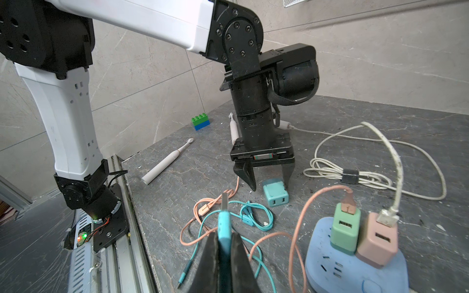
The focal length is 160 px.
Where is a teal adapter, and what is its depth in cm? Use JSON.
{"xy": [276, 193], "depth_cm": 31.6}
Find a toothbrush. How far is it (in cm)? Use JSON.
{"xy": [168, 160], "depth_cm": 51.4}
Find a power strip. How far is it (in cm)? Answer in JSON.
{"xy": [337, 273], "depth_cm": 20.2}
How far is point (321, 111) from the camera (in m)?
0.537
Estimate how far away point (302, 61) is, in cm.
22.0
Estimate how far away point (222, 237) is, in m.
0.081
